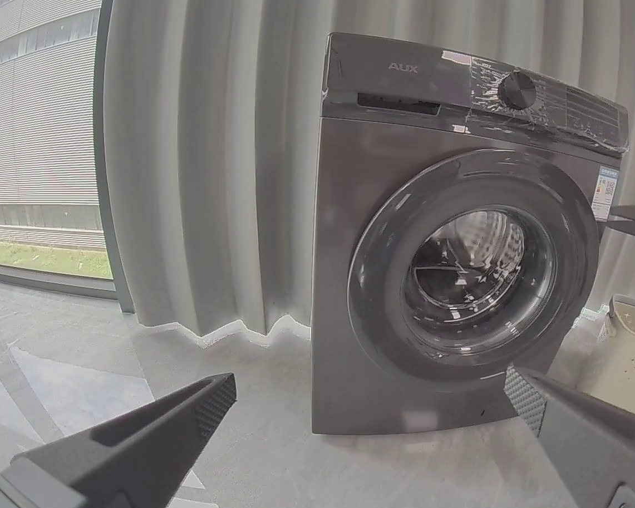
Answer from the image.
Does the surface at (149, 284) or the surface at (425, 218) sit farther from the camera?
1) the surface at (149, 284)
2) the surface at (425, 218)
1
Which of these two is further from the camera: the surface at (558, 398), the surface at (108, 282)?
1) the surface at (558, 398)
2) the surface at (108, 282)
2
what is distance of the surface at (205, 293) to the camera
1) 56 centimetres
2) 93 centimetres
2
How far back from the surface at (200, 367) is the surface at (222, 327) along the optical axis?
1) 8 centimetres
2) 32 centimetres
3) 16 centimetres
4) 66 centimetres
3
